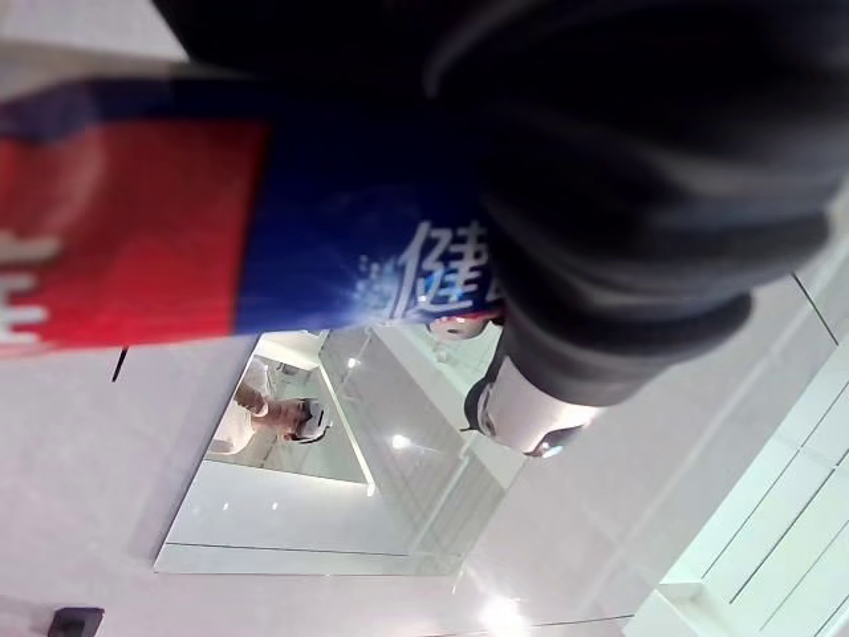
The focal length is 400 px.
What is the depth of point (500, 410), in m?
0.132
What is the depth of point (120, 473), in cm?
52.4
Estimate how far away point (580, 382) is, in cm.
9.0
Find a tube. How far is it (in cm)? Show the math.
Position in the image: (199, 226)
Opposite edges: (231, 82), (250, 333)
Apparent size = √((250 − 231)² + (333 − 82)²) = 252 px
Physical size ≈ 4.7 cm
Distance from the camera = focal length × physical size / apparent size = 400 × 4.7 / 252 = 7.5 cm
